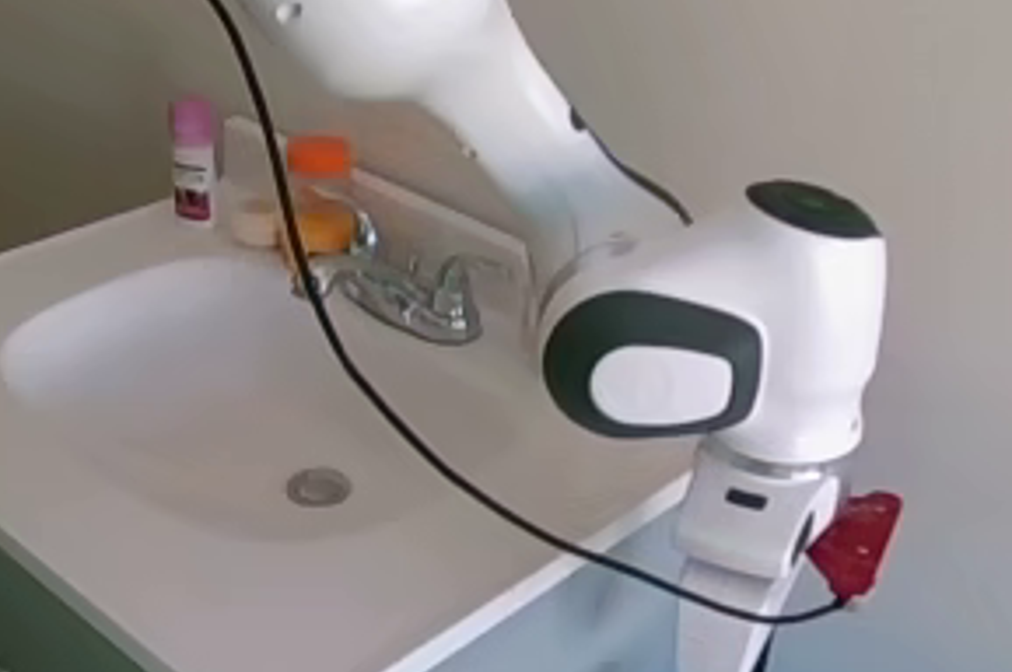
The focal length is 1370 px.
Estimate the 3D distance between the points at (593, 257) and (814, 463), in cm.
15.8
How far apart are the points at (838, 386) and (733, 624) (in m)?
0.133
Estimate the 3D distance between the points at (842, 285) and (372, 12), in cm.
26.1
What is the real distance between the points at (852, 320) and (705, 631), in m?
0.176
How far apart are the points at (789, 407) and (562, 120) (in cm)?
19.6
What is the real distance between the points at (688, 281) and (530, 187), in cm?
12.5
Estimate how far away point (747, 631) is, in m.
0.711
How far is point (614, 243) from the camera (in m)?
0.706
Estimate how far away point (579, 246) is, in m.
0.720
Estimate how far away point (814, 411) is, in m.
0.703
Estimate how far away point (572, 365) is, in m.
0.678
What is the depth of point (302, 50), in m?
0.596
